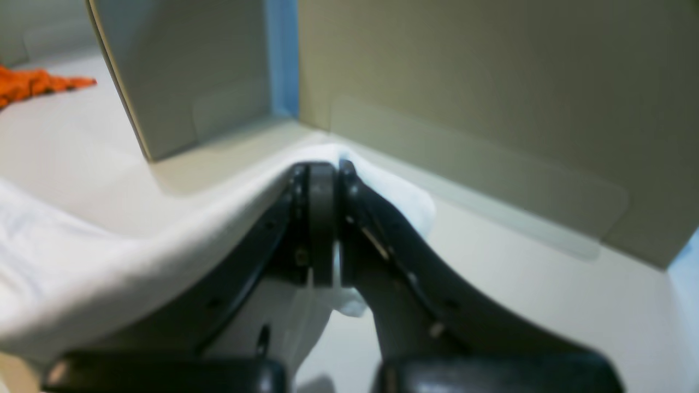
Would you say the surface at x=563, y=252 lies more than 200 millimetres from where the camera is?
yes
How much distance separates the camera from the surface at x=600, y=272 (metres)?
0.426 metres
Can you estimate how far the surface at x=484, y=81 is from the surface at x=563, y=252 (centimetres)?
28.7 centimetres
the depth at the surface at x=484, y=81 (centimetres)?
46.0 centimetres
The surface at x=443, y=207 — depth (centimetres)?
51.8 centimetres
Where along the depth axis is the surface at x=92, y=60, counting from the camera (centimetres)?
92.0 centimetres
